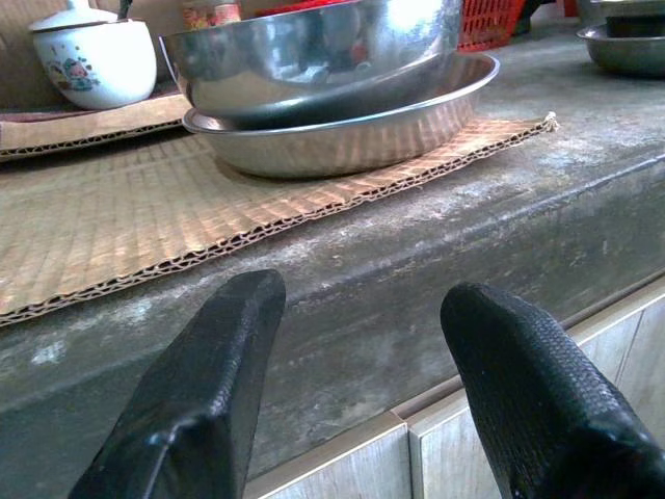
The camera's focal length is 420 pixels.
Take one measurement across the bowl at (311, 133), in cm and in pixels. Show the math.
True span ~ 12.3 cm
Edge pixels: (217, 153), (476, 99)
Span in the image = sqrt((476 - 217)**2 + (153 - 99)**2) = 265 px
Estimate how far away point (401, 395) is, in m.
0.179
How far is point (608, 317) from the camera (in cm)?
22.5
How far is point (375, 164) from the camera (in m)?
0.186
